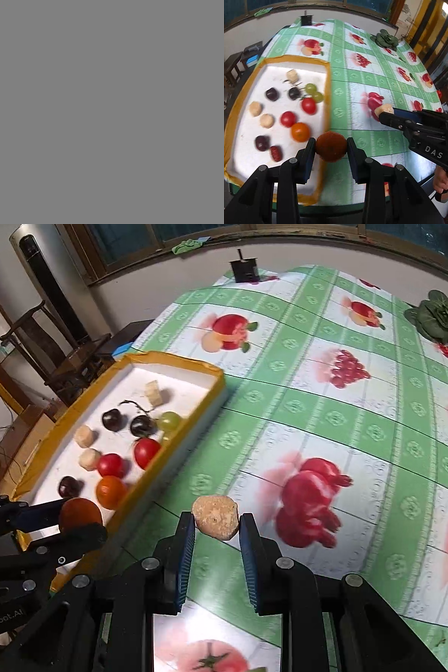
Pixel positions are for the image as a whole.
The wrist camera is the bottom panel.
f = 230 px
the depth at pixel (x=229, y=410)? about 27.6 centimetres
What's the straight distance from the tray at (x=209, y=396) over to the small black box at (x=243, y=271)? about 37.6 centimetres
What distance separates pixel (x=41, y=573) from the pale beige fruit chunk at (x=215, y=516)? about 9.8 centimetres
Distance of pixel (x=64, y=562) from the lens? about 9.7 centimetres
